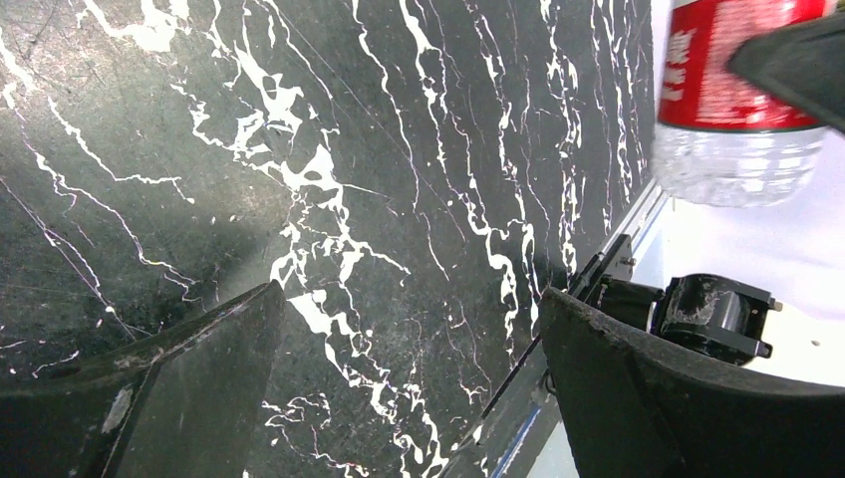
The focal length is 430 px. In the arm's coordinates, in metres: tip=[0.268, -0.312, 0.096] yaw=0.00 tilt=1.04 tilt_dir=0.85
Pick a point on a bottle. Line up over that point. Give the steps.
Bottle: at (732, 101)
Going straight down, the gripper lands at: (288, 265)
Error right in the picture ≈ 0.118 m
Error up in the picture ≈ 0.071 m
Picture right, in the arm's axes = (cos(yaw), sin(yaw)) = (cos(0.00), sin(0.00)) = (1.000, 0.000)
Picture up, in the arm's axes = (-sin(yaw), cos(yaw)) = (0.000, 1.000)
Move = error right · picture right + error up · picture up = 0.118 · (1.000, 0.000) + 0.071 · (0.000, 1.000) = (0.118, 0.071) m
Target = tip + move = (0.268, -0.312) + (0.118, 0.071) = (0.386, -0.241) m
Distance to move = √(0.118² + 0.071²) = 0.138 m
Lined up before the move (within 0.02 m)? 0.138 ≥ 0.02, so no
